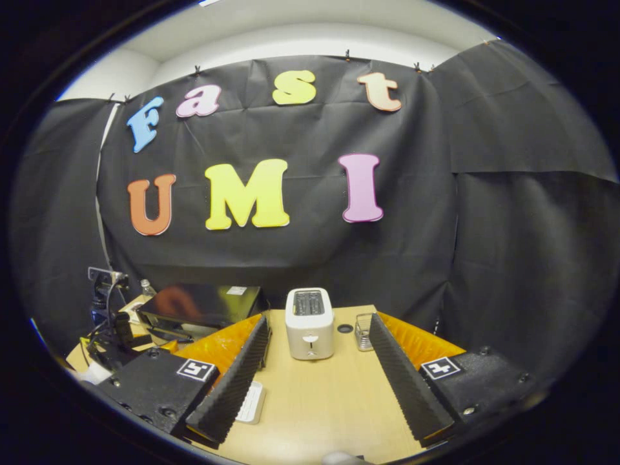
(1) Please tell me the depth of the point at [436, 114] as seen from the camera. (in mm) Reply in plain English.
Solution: I'd say 702 mm.
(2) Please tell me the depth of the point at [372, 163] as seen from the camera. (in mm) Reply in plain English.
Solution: Approximately 741 mm.
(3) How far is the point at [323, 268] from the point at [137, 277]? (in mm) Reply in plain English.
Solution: Straight line: 863 mm.
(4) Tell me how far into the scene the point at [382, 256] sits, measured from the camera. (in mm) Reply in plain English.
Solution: The point at [382, 256] sits about 776 mm away.
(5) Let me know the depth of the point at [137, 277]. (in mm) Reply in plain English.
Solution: I'd say 699 mm.
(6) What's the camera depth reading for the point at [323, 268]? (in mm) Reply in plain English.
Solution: Approximately 777 mm.
